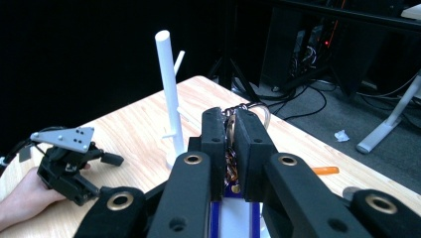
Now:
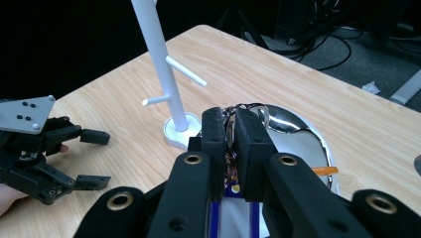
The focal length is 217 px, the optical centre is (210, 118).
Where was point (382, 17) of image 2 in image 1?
[349, 77]
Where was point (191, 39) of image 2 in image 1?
[190, 86]
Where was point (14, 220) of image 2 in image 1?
[44, 220]
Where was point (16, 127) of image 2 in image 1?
[73, 147]
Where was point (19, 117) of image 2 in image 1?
[75, 140]
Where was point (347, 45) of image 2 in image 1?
[322, 96]
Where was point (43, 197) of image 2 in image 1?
[78, 199]
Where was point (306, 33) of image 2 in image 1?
[288, 83]
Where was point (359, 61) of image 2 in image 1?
[333, 111]
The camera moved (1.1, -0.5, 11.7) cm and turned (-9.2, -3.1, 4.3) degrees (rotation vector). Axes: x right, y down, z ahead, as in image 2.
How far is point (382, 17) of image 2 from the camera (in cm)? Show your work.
Match in image 1: (349, 77)
Lens distortion: small
With the camera's turn undone = (349, 77) rotated by (9.2, 3.1, -4.3) degrees = (369, 25)
Shift in x = 369 - 382 = -13 px
Pixels from centre = 369 - 210 = 159 px
Depth = (focal length × move right - pixels from centre × move ahead) / shift = (217 × 1.1 - 159 × 11.7) / (-13) = (238.7 - 1860.3) / (-13) = -1621.6 / (-13) = 124.7 cm
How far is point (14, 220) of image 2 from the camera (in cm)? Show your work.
Match in image 1: (44, 220)
Lens distortion: small
With the camera's turn undone = (44, 220) rotated by (9.2, 3.1, -4.3) degrees = (77, 188)
Shift in x = 77 - 14 = 63 px
Pixels from centre = 77 - 210 = -133 px
Depth = (focal length × move right - pixels from centre × move ahead) / shift = (217 × 1.1 - (-133) × 11.7) / 63 = (238.7 - (-1556.1)) / 63 = 1794.8 / 63 = 28.5 cm
